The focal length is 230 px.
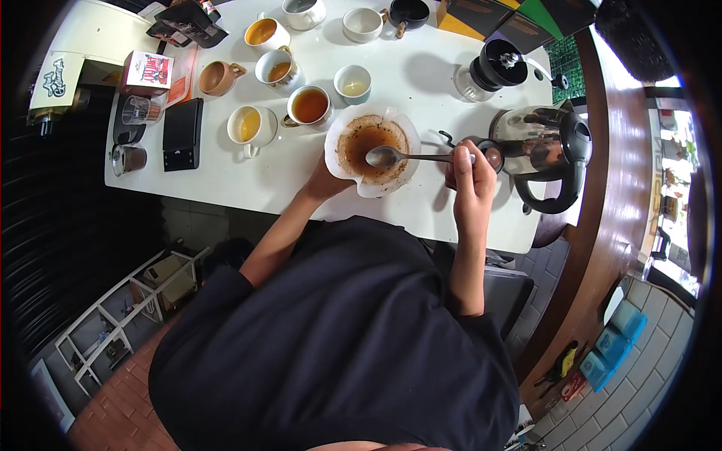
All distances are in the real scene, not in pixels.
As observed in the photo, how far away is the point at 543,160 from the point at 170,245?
228.2 centimetres

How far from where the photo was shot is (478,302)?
0.341 metres

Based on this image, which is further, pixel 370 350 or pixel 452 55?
pixel 452 55

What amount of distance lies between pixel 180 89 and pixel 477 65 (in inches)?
27.26

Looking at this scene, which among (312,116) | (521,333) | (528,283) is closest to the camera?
(312,116)

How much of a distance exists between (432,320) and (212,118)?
61.0cm

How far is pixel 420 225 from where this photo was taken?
47.0cm

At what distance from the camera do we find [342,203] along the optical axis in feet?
1.554

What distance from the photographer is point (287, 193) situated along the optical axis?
47.2 centimetres

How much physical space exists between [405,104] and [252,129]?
33.1cm

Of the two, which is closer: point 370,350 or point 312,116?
point 370,350

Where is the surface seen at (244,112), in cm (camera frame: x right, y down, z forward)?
(-23.2, -24.1, 41.4)

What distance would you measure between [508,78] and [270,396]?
19.65 inches

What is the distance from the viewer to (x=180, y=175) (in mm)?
492

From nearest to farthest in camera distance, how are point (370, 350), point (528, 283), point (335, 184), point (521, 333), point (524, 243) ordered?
point (370, 350)
point (335, 184)
point (524, 243)
point (528, 283)
point (521, 333)

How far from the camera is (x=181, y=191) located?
19.91 inches

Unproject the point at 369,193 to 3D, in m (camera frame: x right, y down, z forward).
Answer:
(0.021, -0.039, 0.286)

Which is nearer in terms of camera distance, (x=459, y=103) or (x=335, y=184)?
(x=335, y=184)

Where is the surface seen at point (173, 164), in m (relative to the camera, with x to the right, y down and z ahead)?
(-0.471, -0.157, 0.456)

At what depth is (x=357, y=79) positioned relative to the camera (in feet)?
1.279

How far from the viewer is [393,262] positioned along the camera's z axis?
1.019 feet

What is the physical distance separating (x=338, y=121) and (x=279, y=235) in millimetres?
208

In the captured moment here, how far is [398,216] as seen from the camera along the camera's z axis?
469 millimetres
